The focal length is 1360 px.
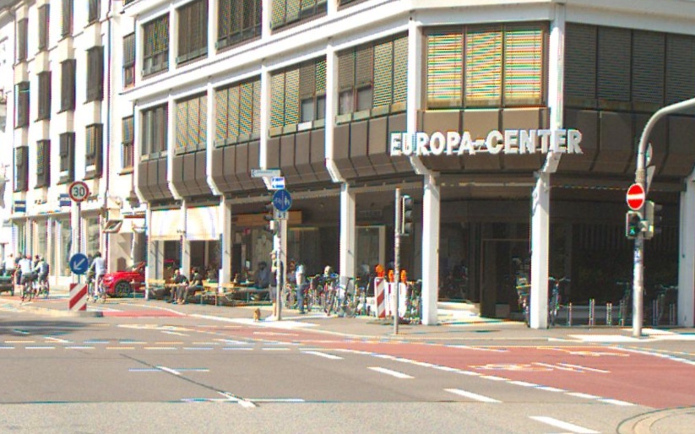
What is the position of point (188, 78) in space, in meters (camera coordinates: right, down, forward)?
(-5.72, -4.75, 49.04)

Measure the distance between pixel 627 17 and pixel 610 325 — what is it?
7475 millimetres

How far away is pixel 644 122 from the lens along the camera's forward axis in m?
33.6

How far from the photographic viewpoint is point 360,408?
15.1 meters

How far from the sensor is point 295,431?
12965 mm

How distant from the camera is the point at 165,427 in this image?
42.4 feet

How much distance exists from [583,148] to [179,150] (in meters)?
20.4

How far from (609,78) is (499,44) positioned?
9.80 ft

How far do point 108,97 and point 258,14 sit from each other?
1589 centimetres

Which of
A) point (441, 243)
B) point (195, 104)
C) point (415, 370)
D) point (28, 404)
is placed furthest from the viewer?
point (195, 104)

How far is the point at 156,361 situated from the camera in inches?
790

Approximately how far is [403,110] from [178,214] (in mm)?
18052

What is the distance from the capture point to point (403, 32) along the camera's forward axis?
3613 cm

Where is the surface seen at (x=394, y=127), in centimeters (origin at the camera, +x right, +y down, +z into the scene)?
(124, -222, 3621)

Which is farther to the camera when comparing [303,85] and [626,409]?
[303,85]

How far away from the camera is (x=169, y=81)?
50576mm

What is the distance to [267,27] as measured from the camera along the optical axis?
43.7m

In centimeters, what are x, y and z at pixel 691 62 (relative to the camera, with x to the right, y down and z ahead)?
(890, -382, 3642)

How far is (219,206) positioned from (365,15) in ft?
43.3

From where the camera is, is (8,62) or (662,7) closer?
(662,7)

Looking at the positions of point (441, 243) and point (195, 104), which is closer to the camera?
point (441, 243)

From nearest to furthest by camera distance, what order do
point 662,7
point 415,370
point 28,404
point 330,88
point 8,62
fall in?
1. point 28,404
2. point 415,370
3. point 662,7
4. point 330,88
5. point 8,62

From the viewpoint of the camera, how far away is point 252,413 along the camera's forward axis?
1431cm
